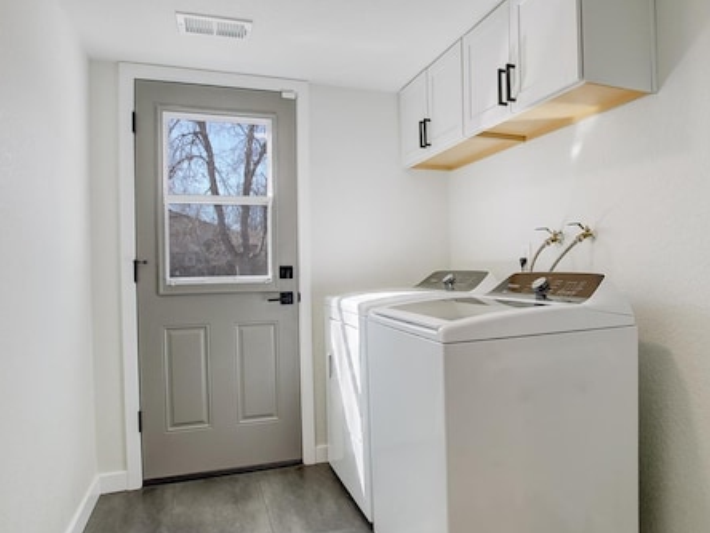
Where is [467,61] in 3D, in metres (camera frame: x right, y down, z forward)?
(0.54, -0.98, 2.43)

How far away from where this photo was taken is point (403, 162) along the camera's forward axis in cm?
327

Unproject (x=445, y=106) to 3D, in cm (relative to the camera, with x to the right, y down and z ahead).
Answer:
(48, -84, 267)

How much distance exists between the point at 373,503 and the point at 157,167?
2.08 meters

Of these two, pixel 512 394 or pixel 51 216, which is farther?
pixel 51 216

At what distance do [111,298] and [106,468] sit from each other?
896mm

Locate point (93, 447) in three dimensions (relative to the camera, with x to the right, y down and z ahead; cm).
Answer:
(-133, 93, 278)

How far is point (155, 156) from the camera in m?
2.95

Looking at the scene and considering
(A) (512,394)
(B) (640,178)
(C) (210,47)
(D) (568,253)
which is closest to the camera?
(A) (512,394)

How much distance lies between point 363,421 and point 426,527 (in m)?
0.69

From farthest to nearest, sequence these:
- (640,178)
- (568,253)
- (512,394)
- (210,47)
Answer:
(210,47)
(568,253)
(640,178)
(512,394)

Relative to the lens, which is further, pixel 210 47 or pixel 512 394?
pixel 210 47

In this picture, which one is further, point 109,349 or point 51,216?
point 109,349

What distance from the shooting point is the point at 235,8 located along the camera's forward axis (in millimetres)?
2286

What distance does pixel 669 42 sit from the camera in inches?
68.1

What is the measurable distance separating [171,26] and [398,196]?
5.05 ft

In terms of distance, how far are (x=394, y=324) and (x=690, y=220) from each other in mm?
1073

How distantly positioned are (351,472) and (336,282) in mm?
1143

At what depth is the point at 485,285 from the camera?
249 cm

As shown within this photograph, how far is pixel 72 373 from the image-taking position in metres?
2.43

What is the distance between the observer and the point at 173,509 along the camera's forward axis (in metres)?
2.58

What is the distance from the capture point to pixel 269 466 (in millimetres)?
3053

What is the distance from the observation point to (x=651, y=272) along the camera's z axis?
180cm
